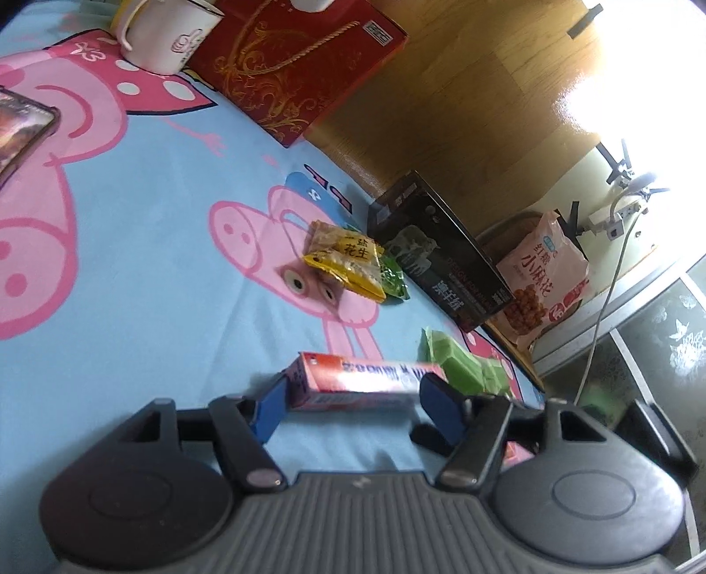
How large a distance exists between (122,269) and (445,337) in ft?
0.886

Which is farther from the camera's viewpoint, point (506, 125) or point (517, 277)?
point (517, 277)

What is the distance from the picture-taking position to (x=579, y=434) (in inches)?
2.68

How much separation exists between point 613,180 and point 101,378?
2.560ft

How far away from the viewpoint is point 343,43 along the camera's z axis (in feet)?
0.887

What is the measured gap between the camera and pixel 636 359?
0.582 metres

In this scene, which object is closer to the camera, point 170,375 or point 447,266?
point 170,375

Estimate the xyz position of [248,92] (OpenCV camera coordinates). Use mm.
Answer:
(-130, -238, 303)

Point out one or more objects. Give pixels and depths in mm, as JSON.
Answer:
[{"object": "pink UHA candy box", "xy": [362, 382], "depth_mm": 151}, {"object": "black box", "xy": [441, 251], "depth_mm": 362}, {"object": "pink snack bag", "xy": [542, 282], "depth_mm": 547}, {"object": "cartoon-pig sheet", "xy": [154, 264], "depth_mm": 131}, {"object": "green packet", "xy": [392, 277], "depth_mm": 302}, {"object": "yellow peanut packet", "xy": [348, 261], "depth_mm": 226}]

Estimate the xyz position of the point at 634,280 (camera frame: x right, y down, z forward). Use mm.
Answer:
(720, -55, 640)

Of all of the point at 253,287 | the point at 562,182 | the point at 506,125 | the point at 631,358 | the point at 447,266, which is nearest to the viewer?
the point at 253,287

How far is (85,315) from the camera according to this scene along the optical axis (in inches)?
3.65

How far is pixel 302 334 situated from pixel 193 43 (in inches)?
11.90

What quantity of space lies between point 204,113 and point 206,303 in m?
0.209

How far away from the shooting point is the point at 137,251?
127 millimetres

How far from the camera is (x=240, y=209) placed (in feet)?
0.677

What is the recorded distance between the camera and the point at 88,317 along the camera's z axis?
94 millimetres

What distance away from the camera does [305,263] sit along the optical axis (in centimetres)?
23.1
